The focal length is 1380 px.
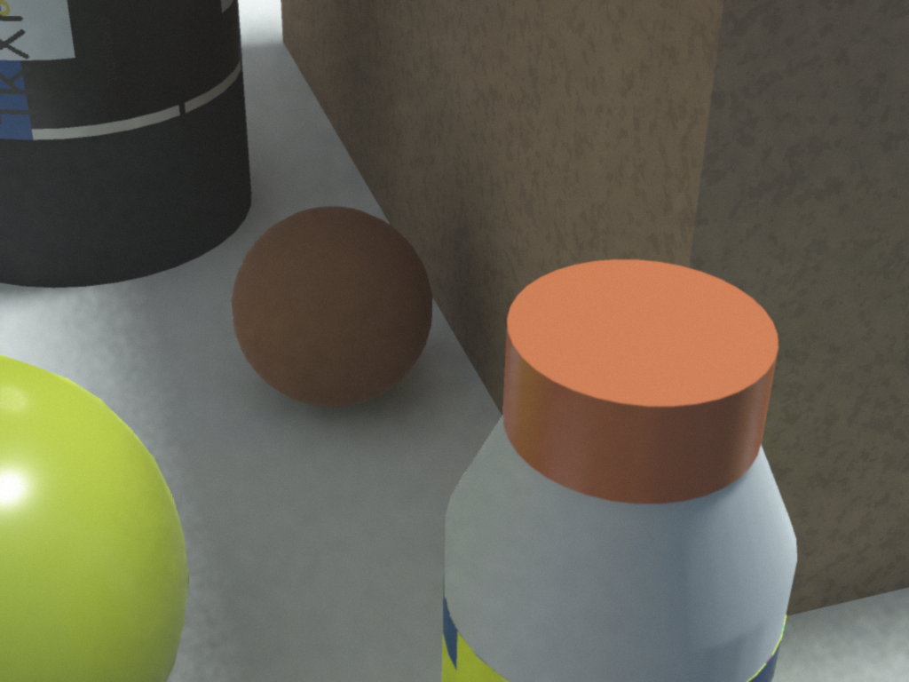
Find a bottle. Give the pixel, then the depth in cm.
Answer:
(623, 490), 14.8 cm

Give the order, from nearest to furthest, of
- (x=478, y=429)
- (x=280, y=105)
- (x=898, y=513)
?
1. (x=898, y=513)
2. (x=478, y=429)
3. (x=280, y=105)

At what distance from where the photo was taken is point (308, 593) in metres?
0.25

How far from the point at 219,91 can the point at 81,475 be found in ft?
0.57

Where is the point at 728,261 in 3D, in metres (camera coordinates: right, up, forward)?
(0.040, 0.012, 0.201)

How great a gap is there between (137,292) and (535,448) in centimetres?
20.9

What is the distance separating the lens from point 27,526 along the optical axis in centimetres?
17.9

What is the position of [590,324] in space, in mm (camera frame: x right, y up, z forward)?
(15, 2, 154)

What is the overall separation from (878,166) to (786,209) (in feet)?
0.05

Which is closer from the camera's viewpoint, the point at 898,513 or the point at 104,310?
the point at 898,513

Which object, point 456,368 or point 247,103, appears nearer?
point 456,368

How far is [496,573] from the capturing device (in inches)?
6.19

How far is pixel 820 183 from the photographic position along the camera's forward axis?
19.9 centimetres

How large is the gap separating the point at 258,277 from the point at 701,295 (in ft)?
0.45

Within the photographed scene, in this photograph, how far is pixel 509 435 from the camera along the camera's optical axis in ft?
0.51

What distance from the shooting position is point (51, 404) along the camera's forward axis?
195 mm

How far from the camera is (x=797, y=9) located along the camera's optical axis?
18.2cm

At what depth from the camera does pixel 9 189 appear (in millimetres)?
326
